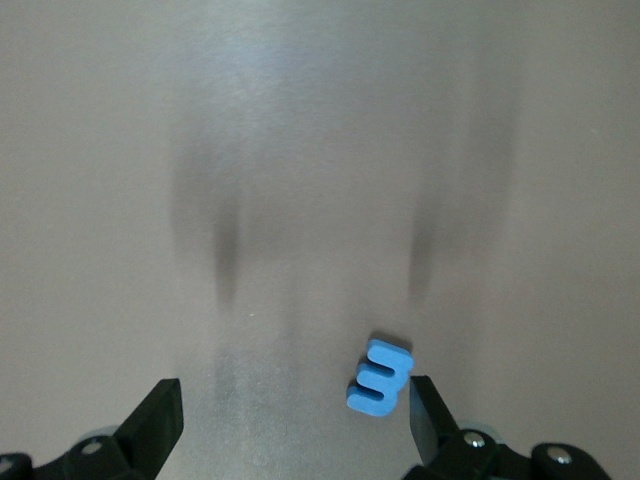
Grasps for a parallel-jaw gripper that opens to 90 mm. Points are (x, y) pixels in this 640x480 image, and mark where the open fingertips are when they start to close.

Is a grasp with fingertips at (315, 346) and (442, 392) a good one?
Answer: Yes

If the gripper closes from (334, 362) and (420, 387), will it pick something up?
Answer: Yes

